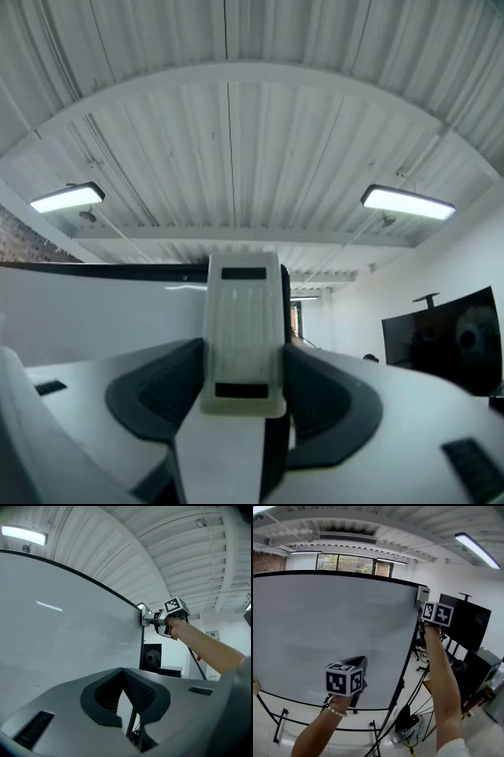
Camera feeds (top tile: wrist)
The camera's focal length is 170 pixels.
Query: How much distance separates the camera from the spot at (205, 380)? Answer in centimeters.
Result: 9.1
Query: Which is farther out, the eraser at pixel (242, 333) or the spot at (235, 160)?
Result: spot at (235, 160)
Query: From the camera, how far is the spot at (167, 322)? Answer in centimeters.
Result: 15.9
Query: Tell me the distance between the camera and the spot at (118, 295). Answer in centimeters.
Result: 17.6
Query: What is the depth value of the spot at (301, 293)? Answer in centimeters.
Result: 412.6
